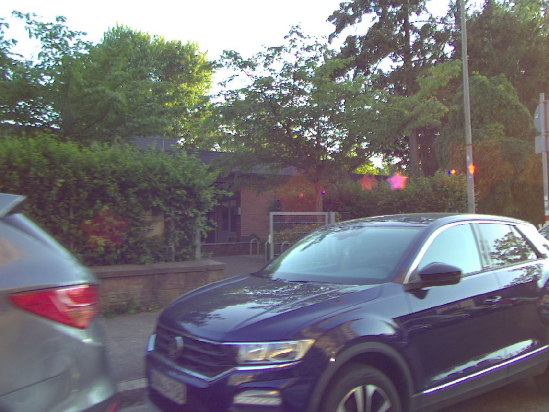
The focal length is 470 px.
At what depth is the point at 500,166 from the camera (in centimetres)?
1710

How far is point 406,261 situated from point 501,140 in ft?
52.5

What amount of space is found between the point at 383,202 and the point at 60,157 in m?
9.33

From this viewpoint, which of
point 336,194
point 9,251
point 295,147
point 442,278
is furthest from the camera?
point 336,194

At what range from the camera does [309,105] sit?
1308cm

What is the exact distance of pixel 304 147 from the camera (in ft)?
44.8

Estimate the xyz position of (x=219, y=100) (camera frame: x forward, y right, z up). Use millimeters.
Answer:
(12471, -1485, 2706)

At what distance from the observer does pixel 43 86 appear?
8.78 m

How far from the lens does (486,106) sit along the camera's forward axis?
18.7 metres

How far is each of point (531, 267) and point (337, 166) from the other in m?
10.5

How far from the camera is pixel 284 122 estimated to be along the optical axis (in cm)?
1360

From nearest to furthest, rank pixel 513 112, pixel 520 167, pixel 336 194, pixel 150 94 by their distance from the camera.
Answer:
pixel 150 94
pixel 336 194
pixel 520 167
pixel 513 112

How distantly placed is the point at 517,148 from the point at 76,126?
47.6 ft

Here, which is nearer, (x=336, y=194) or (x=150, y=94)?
(x=150, y=94)

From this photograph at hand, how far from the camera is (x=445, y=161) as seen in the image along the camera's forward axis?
1877 cm

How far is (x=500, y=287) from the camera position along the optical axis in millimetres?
3796

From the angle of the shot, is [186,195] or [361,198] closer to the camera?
[186,195]

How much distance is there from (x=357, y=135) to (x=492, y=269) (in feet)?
31.4

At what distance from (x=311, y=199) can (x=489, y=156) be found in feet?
21.1

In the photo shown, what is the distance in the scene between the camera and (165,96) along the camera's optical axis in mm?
12614

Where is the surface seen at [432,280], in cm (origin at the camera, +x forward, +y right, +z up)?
(307, 98, -45)

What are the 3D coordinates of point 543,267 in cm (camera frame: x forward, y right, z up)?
(440, 235, -52)

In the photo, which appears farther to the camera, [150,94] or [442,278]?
[150,94]
